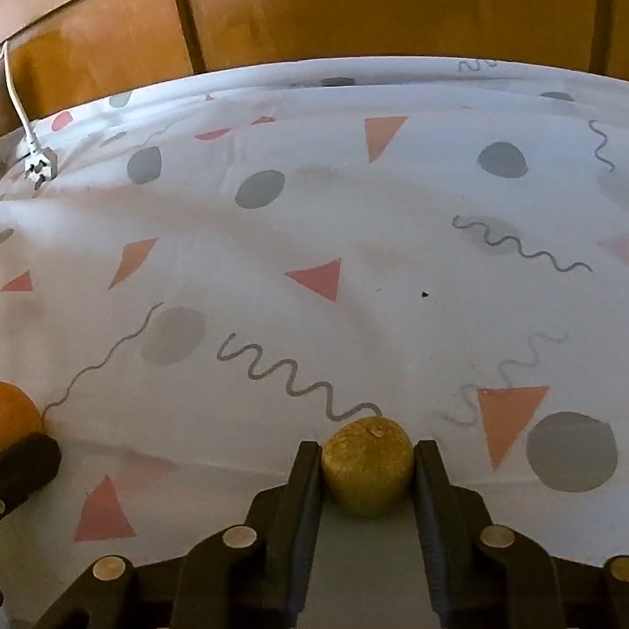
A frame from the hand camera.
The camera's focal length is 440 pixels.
(1) Seen from the camera, does reaching the orange fruit at pixel (5, 420) from its left put the hand between the small yellow-green round fruit at pixel (366, 461) and the orange fruit at pixel (5, 420)?
Solution: no
(2) Turn the picture a quarter turn counterclockwise: would the small yellow-green round fruit at pixel (366, 461) be below or above the orange fruit at pixel (5, 420)?
Solution: above
